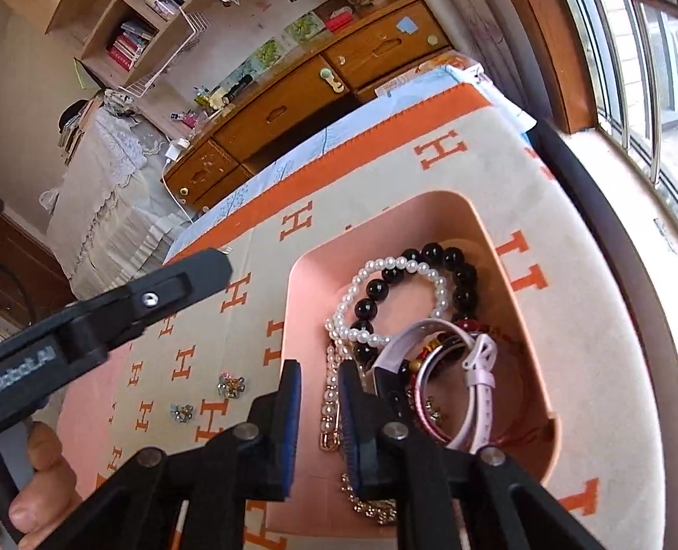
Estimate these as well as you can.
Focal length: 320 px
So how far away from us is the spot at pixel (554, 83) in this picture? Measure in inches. 20.3 in, roughly.
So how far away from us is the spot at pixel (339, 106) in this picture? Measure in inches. 36.6 in, roughly.
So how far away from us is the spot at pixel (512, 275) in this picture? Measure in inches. 6.7 in, roughly.
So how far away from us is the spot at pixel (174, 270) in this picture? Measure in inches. 4.5 in, roughly.
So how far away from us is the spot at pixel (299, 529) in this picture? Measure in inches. 4.7 in, roughly.
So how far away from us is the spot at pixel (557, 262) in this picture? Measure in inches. 6.1 in, roughly.
